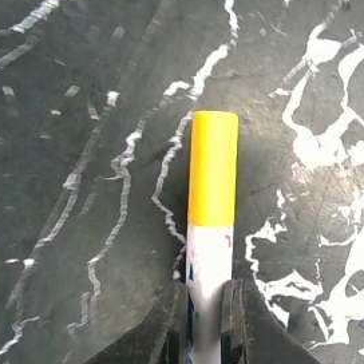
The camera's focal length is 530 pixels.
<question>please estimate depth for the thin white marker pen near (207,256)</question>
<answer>about 5.4 in</answer>
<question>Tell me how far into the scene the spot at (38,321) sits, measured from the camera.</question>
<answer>about 6.8 in</answer>
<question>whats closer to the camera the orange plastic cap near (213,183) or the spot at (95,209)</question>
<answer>the orange plastic cap near (213,183)</answer>
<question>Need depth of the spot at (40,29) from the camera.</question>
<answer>about 6.7 in</answer>
